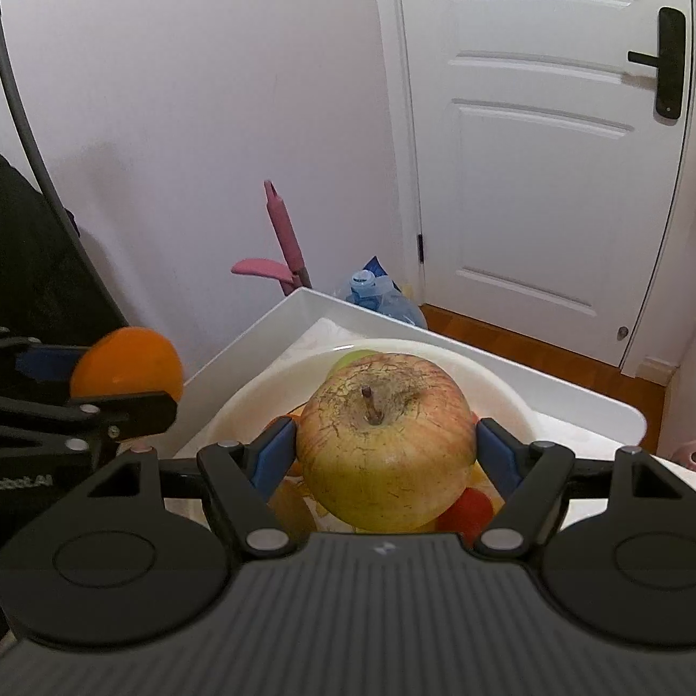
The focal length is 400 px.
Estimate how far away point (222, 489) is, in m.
0.07
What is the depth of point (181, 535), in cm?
5.3
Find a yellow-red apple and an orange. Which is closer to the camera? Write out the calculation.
Yellow-red apple: pixel (384, 445), depth ≈ 11.5 cm
Orange: pixel (129, 364), depth ≈ 14.5 cm
Depths: 11.5 < 14.5
Closer to the camera: yellow-red apple
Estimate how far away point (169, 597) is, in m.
0.04
